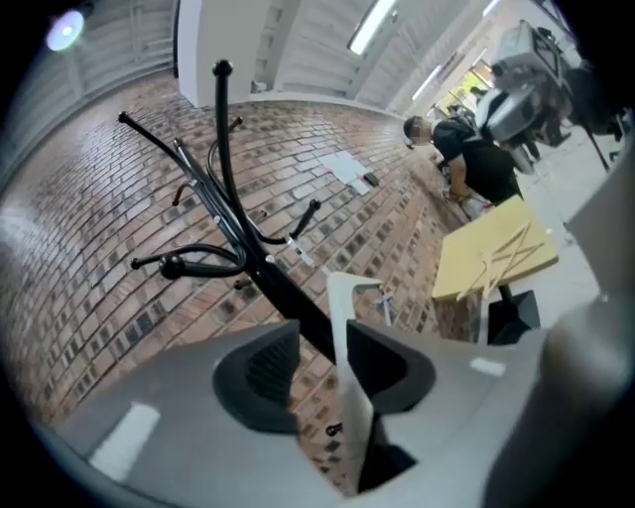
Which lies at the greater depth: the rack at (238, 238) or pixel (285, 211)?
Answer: Pixel (285, 211)
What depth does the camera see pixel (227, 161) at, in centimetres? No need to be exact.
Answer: Approximately 15 cm
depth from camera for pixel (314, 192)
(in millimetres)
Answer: Approximately 601 mm
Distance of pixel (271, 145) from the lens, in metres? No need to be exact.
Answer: Approximately 0.62 m
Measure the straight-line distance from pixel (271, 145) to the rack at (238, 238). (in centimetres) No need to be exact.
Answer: Approximately 67 cm
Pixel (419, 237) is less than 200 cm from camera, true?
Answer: Yes
